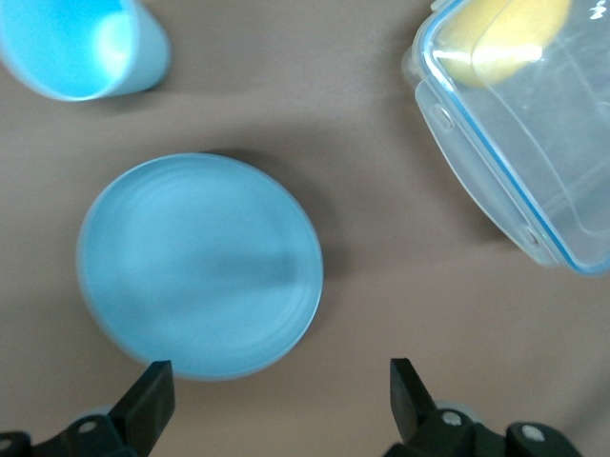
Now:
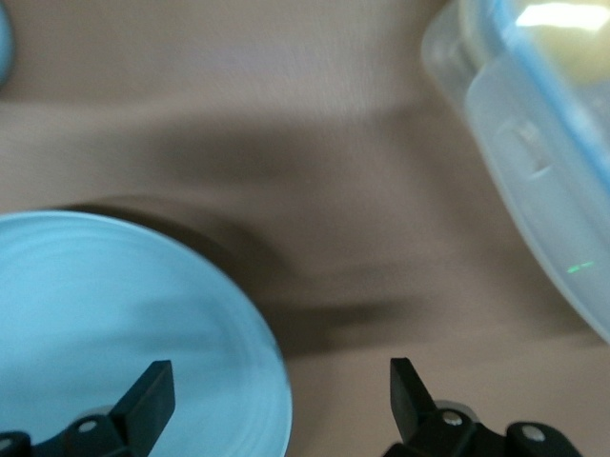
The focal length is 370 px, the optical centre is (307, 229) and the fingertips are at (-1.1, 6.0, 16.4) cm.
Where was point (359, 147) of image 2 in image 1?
[366, 121]
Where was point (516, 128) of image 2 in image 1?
[440, 107]
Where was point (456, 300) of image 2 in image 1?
[422, 218]
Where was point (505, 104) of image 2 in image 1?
[433, 95]
